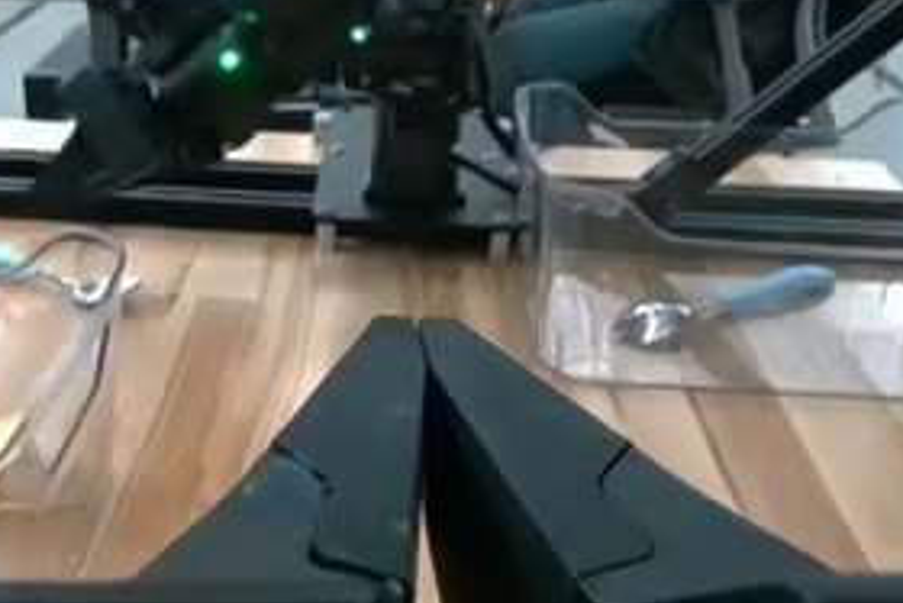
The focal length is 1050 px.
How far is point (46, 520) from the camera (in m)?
0.416
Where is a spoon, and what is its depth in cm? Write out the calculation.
Pixel: (653, 327)
Edges: (614, 336), (834, 284)
Apparent size = sqrt((834 - 614)^2 + (336 - 284)^2) = 226 px
True size ≈ 10.7 cm
Distance = focal length * true size / apparent size = 1050 * 10.7 / 226 = 49.7 cm
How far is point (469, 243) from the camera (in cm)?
64.8
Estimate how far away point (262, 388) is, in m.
0.504
